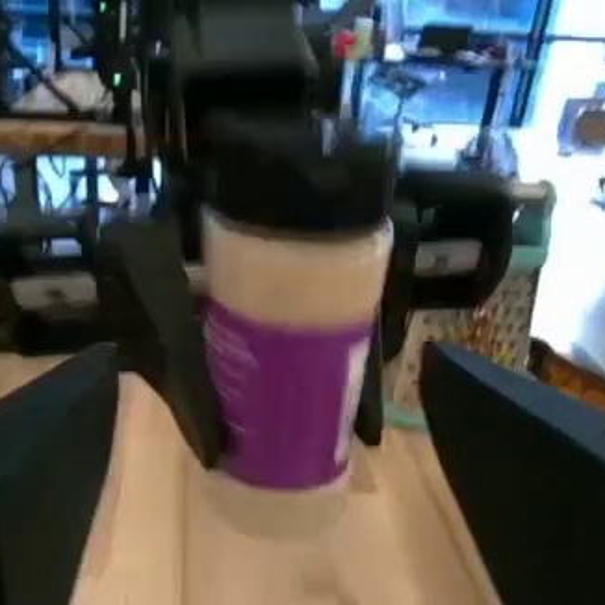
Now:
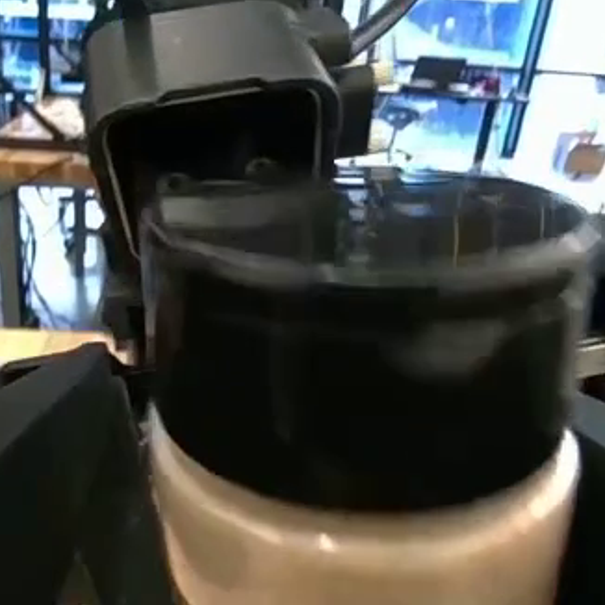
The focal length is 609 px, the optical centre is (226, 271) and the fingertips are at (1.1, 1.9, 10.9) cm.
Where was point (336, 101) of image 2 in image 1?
[317, 70]
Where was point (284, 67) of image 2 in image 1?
[287, 51]
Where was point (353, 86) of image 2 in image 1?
[326, 59]
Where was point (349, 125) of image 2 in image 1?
[323, 87]
